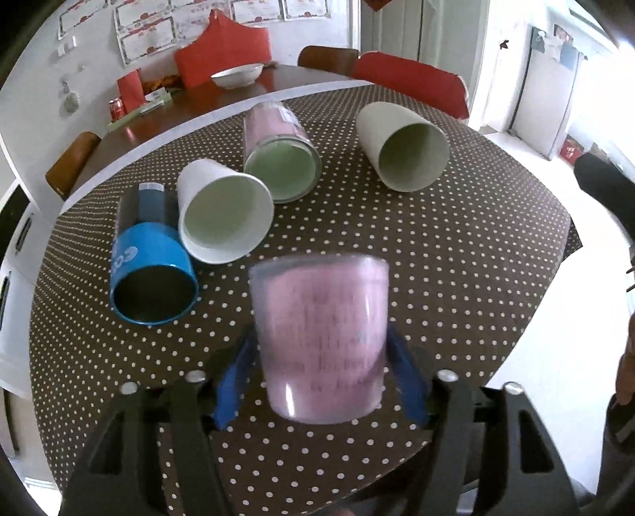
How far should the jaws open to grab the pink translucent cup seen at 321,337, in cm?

5.2 centimetres.

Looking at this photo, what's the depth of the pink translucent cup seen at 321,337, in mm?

82 millimetres.

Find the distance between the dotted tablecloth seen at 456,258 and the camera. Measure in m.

0.186 metres.

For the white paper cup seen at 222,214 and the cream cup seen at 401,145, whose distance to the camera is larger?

The cream cup.

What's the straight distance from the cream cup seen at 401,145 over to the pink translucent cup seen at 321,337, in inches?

9.5 inches.

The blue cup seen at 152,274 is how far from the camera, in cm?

14.3 centimetres.

